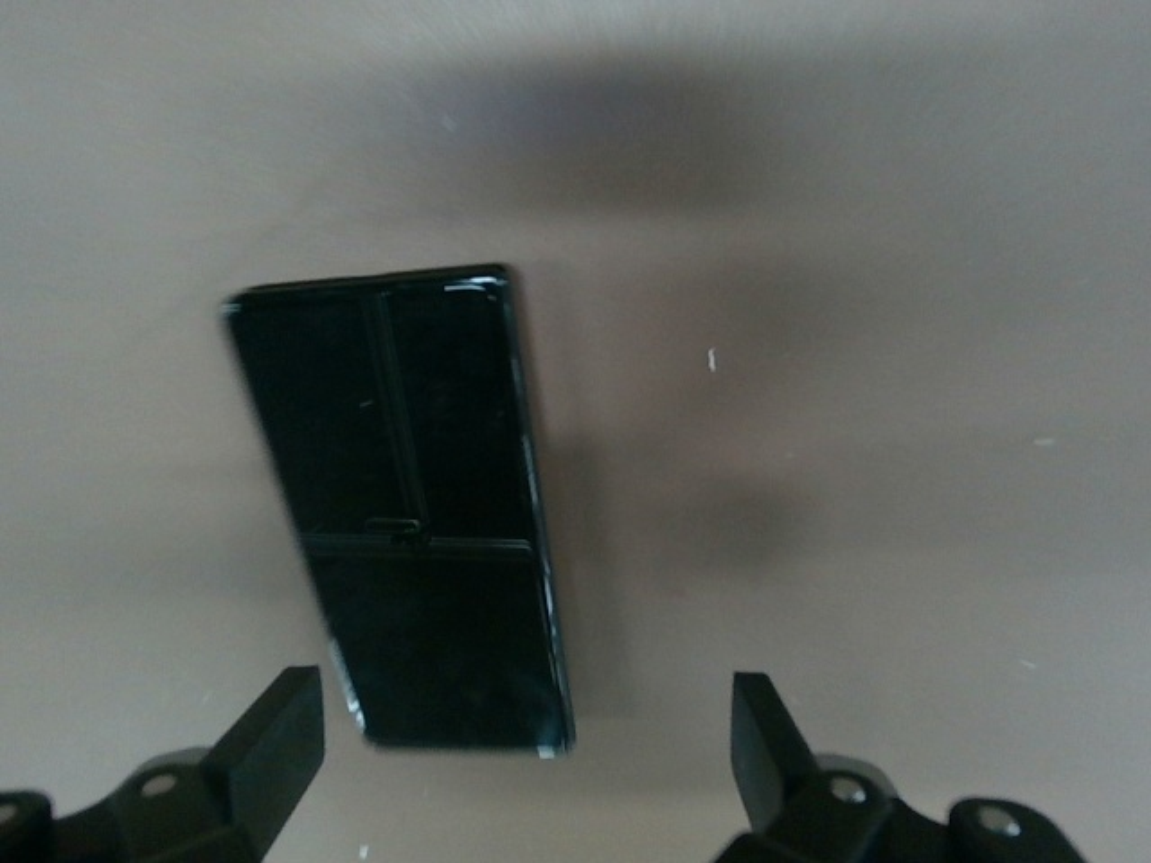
<question>What's the phone's width in millimetres? Tell me briefly.</question>
<answer>roughly 72 millimetres</answer>
<question>What is the depth value of the phone in millimetres? Tell me briefly.</question>
<answer>Maybe 192 millimetres.</answer>
